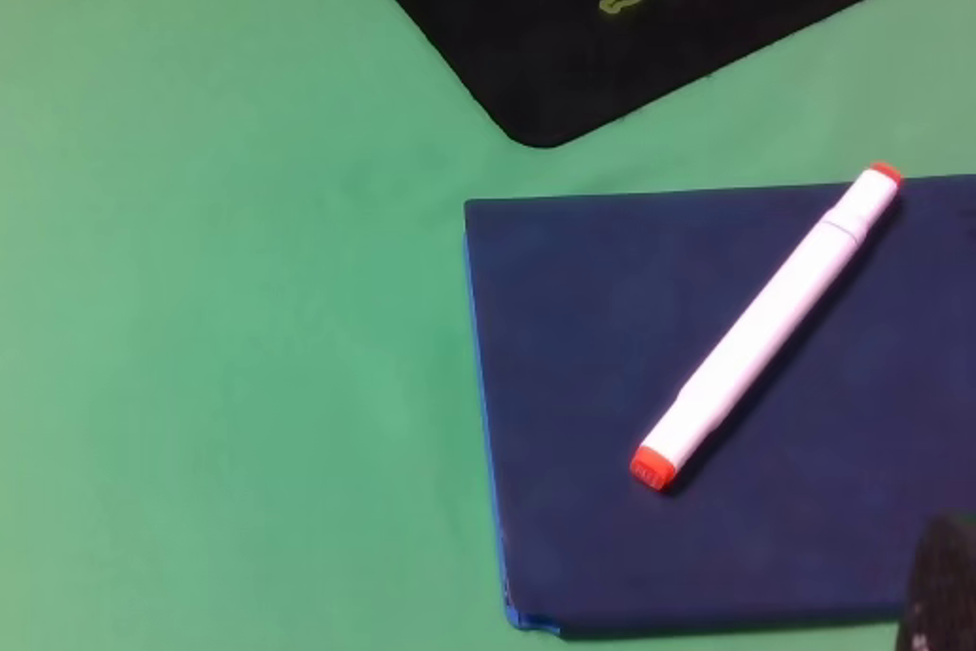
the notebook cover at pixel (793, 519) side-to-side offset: 0.127 meters to the right
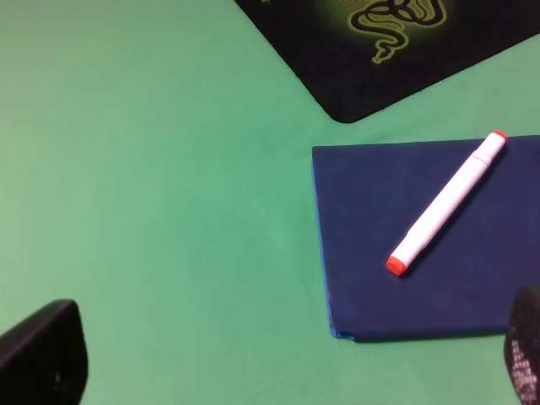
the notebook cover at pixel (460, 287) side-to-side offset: 0.128 meters to the right
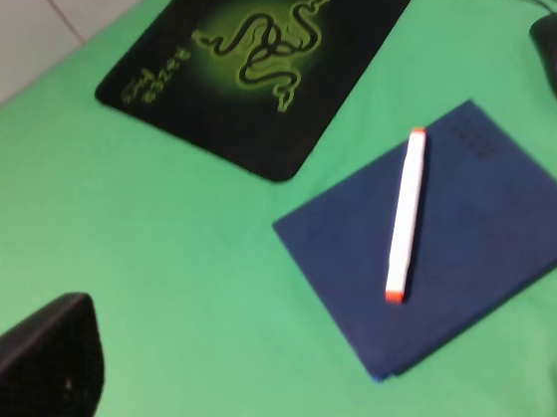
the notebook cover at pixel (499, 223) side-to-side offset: 0.137 meters to the right
